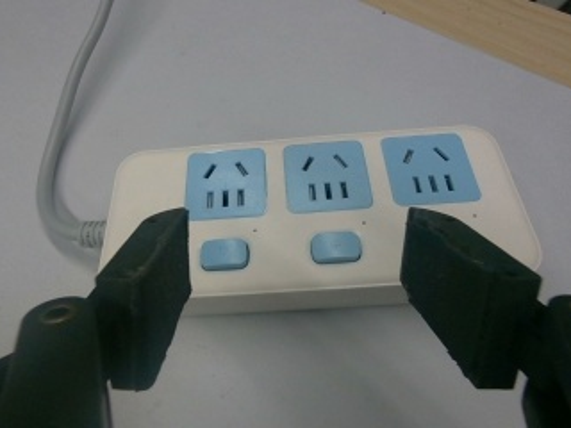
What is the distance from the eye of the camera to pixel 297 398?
148mm

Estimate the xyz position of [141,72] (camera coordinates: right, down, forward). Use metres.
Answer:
(-0.091, -0.090, 0.240)

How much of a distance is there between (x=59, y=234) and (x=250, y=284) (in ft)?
0.36

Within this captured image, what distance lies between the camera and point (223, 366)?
0.15 meters

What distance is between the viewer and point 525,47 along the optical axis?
244 mm

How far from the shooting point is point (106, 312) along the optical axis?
6.7cm

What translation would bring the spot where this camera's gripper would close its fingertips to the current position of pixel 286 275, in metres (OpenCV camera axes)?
(-0.002, 0.016, 0.030)

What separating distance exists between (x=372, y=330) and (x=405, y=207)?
52 mm

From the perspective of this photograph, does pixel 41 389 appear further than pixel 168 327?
No

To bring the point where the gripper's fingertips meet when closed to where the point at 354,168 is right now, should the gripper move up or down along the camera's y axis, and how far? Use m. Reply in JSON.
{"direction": "up", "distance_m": 0.025}

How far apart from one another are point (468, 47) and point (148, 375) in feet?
0.82

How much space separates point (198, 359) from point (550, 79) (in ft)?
0.77

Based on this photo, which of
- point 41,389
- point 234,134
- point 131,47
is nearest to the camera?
point 41,389

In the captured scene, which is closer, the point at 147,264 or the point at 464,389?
the point at 147,264

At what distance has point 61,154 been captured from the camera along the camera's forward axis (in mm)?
210

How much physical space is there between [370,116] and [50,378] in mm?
196

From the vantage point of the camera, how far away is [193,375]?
15.3 centimetres

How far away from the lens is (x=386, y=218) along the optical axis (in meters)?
0.15

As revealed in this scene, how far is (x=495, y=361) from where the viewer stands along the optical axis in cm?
7.4

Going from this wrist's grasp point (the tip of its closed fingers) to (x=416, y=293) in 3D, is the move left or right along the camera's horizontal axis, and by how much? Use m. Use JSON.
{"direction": "right", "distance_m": 0.030}

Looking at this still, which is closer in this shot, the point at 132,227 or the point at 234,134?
the point at 132,227

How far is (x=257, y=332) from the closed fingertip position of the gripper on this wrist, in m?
0.07

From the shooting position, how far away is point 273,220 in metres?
0.15

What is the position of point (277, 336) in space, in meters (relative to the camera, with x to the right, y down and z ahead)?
(-0.004, 0.050, 0.160)

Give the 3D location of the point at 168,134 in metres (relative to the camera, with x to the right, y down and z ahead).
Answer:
(-0.066, -0.045, 0.214)

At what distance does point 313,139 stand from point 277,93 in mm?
67

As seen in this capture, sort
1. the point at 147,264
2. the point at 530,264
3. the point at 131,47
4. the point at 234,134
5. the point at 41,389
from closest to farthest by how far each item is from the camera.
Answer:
the point at 41,389, the point at 147,264, the point at 530,264, the point at 234,134, the point at 131,47
